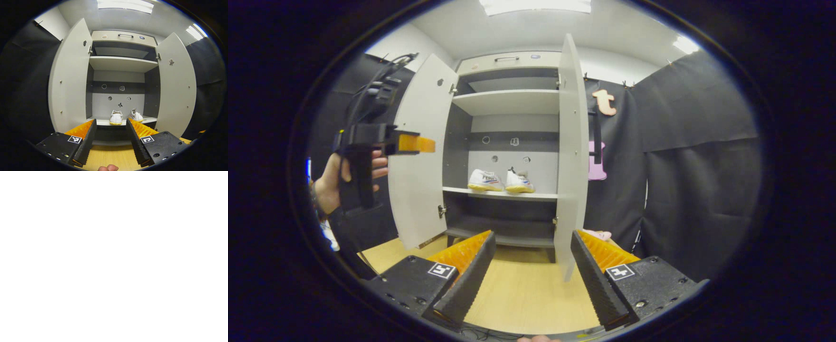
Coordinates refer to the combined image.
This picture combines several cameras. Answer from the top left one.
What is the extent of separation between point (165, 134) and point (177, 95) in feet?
1.006

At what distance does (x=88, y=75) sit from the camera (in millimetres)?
488

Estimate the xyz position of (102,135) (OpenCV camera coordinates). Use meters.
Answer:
(-0.096, 0.467, 0.488)

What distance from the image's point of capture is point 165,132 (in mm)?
64

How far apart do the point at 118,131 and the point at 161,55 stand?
2.533 ft

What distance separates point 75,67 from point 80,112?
0.243 metres

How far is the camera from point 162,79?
0.404 m

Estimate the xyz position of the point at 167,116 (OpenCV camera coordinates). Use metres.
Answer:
(0.290, 0.188, 0.297)

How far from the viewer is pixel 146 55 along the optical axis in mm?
601

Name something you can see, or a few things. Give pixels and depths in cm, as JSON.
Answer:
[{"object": "handle", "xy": [125, 35], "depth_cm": 46.0}]

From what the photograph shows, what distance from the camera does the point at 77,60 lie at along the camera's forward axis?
27.8cm

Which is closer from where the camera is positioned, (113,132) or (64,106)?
(64,106)

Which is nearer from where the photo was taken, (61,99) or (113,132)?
(61,99)

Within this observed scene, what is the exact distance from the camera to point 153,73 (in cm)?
52.6

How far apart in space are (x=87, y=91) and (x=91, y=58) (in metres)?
0.251

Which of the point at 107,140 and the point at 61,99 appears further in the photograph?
the point at 107,140

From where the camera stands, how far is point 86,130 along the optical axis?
9.8 centimetres

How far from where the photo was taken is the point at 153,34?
1.492 metres
